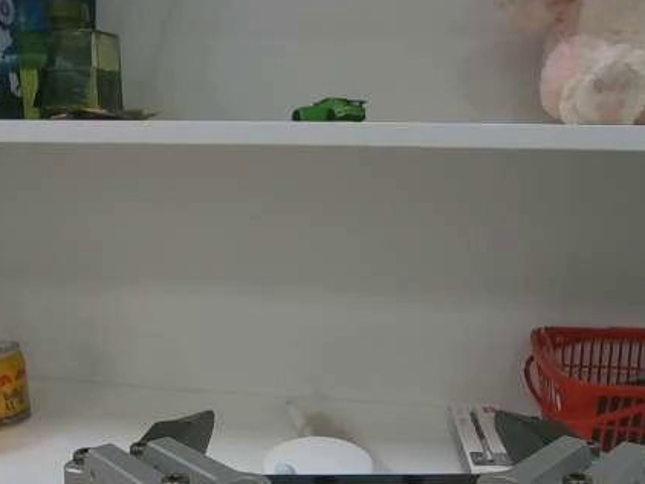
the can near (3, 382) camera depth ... 0.670 meters
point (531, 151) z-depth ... 0.683 meters
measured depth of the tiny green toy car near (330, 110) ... 0.574 meters
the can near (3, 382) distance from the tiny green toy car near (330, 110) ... 0.475 meters
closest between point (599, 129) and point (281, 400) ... point (599, 129)
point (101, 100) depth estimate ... 0.611 meters
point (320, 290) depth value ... 0.744 meters
